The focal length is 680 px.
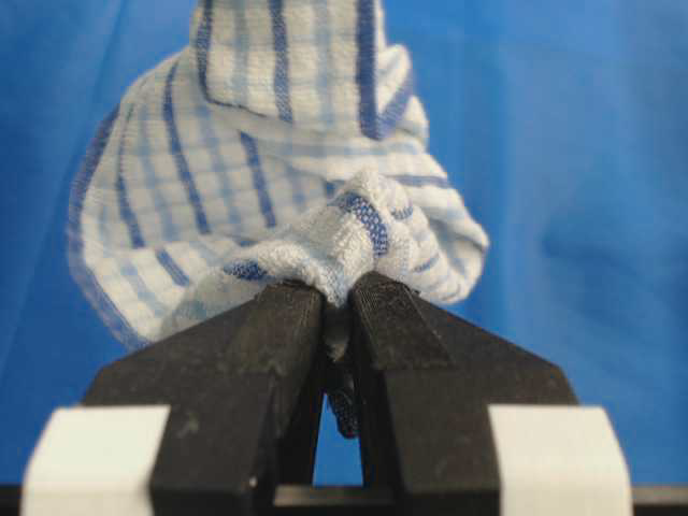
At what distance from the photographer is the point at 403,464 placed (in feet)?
0.260

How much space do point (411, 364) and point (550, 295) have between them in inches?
15.32

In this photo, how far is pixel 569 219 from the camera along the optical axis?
49.0cm

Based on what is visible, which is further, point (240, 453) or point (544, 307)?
point (544, 307)

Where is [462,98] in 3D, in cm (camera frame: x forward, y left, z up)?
(53.7, -10.3, 12.1)

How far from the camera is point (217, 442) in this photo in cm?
7.9

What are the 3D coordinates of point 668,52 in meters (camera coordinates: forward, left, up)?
(0.585, -0.289, 0.173)

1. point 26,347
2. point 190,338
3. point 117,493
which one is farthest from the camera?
point 26,347

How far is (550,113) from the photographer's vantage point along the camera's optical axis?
53.8 centimetres

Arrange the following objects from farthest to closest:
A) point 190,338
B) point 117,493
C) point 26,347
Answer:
1. point 26,347
2. point 190,338
3. point 117,493

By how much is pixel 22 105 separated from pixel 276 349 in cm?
46.4

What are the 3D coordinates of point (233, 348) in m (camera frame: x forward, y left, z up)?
(0.101, 0.014, -0.014)

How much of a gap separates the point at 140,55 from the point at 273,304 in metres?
0.457

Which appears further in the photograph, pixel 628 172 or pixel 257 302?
pixel 628 172

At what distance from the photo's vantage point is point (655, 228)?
1.623 ft

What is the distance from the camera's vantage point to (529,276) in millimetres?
465

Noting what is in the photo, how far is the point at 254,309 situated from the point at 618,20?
1.912 ft

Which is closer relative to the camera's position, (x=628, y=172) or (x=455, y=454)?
(x=455, y=454)

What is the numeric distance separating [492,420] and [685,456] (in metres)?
0.396

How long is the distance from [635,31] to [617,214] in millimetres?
199

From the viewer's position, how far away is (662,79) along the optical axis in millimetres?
569

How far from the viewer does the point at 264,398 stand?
0.088 metres

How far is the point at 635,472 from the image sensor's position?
405 mm
